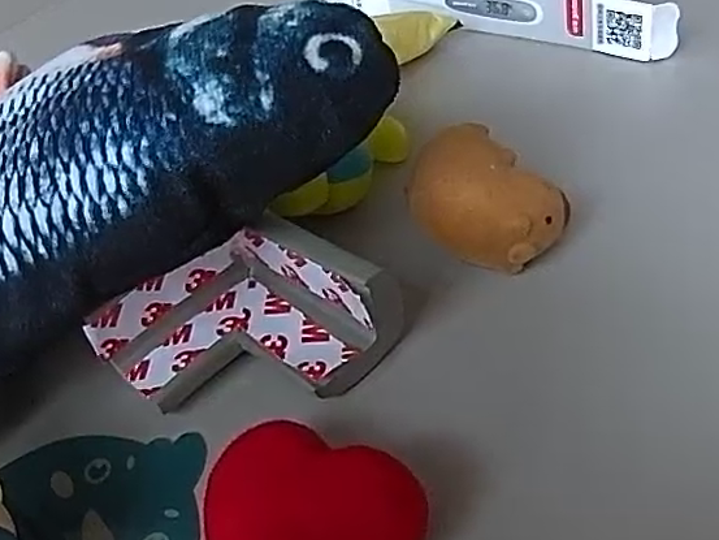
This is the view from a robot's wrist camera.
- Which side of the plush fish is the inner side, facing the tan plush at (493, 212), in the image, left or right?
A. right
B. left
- A.
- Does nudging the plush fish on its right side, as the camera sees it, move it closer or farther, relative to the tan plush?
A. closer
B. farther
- B.
